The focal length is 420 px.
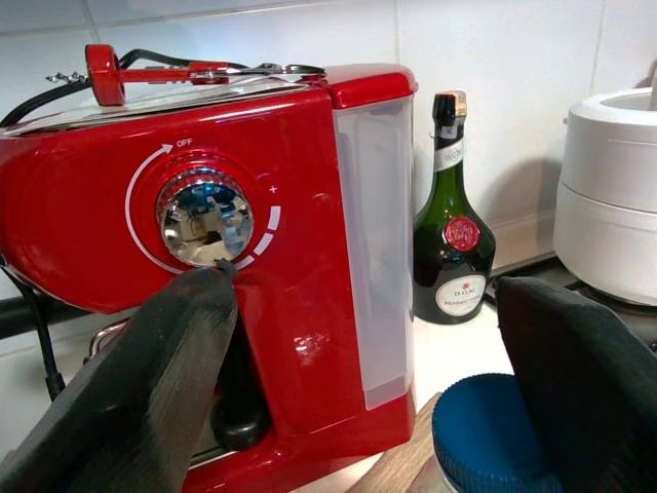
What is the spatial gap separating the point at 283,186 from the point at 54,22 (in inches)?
10.87

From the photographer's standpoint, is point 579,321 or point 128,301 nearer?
point 579,321

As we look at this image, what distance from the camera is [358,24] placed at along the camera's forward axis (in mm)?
421

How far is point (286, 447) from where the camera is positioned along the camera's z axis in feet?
0.947

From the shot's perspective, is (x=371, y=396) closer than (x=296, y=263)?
No

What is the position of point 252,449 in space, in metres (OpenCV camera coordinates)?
(-0.055, 0.141, 0.293)

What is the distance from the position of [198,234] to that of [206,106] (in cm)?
5.8

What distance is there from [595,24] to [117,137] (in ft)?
1.940

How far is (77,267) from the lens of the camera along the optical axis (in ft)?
0.611

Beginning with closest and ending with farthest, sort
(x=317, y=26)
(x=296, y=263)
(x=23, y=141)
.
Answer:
1. (x=23, y=141)
2. (x=296, y=263)
3. (x=317, y=26)

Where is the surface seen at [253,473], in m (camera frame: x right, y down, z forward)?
(-0.053, 0.155, 0.287)

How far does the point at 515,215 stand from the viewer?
579 mm

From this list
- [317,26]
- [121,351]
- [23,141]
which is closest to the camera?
[121,351]

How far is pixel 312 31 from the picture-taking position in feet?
1.343

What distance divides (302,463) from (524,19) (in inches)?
20.36

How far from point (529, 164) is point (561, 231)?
0.152 m

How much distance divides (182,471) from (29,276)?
0.515 ft

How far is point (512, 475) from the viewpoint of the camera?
0.079 meters

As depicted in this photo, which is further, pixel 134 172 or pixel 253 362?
pixel 253 362

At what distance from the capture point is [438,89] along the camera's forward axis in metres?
0.476

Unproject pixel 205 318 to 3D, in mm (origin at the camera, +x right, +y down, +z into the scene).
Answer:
(-23, 13, 76)

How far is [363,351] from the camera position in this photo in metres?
0.273

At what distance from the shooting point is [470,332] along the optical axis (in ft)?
1.529
